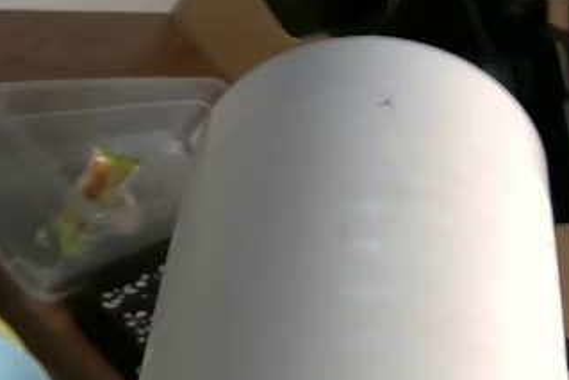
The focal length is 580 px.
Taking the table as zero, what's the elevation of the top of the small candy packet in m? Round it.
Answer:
It reaches 0.09 m.
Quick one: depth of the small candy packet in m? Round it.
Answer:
Roughly 0.52 m from the viewpoint.
